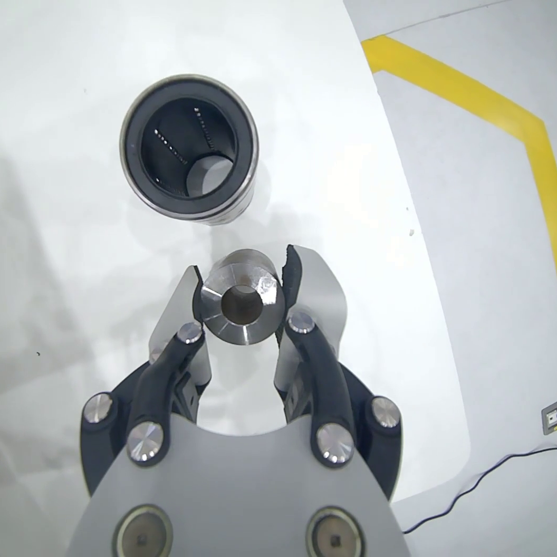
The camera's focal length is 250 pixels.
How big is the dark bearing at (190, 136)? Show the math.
Physical size ≈ 5.0 cm
Edge pixels: (177, 218), (201, 75)
Size in the image = √((201 - 177)² + (218 - 75)²) = 145 px
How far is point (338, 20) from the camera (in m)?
0.140
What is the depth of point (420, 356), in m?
0.170
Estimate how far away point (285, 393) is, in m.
0.093
